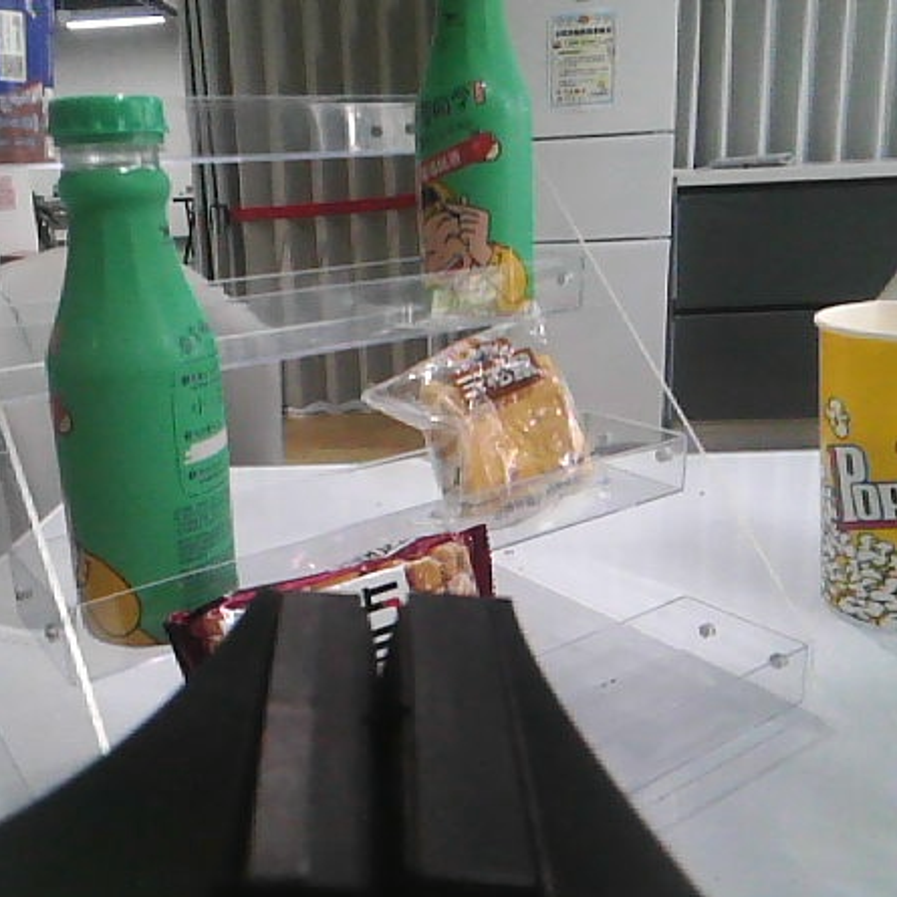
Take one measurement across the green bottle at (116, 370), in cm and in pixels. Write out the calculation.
Physical span ≈ 6.3 cm
Edge pixels: (50, 378), (218, 358)
Span in the image = √((218 − 50)² + (378 − 358)²) = 169 px
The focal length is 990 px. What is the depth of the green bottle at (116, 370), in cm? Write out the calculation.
Depth = focal length × physical span / span in the image = 990 × 6.3 / 169 = 36.9 cm
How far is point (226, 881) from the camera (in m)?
0.067
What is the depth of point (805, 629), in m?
0.594
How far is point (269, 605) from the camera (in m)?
0.111
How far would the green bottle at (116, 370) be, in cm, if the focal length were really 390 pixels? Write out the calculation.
Depth = focal length × physical span / span in the image = 390 × 6.3 / 169 = 14.5 cm
